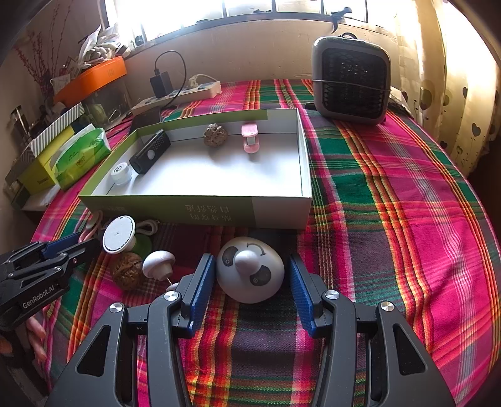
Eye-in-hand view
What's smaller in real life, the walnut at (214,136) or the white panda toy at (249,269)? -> the walnut
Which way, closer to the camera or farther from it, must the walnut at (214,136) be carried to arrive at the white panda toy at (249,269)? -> closer
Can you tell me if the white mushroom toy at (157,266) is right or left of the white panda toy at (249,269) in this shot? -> left
